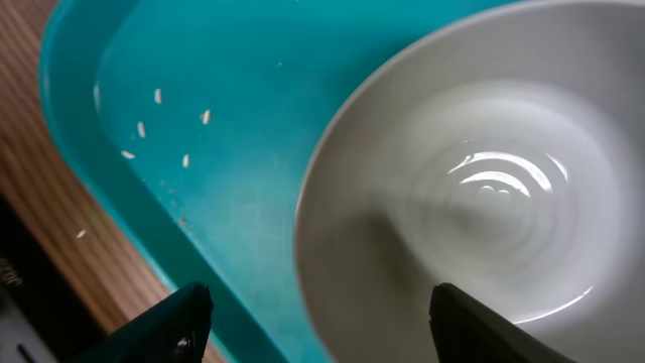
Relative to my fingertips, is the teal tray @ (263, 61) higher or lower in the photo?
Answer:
The teal tray @ (263, 61) is higher in the photo.
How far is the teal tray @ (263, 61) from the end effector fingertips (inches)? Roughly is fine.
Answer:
About 4 in straight-line.
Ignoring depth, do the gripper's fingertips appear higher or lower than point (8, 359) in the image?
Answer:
The gripper's fingertips are higher in the image.
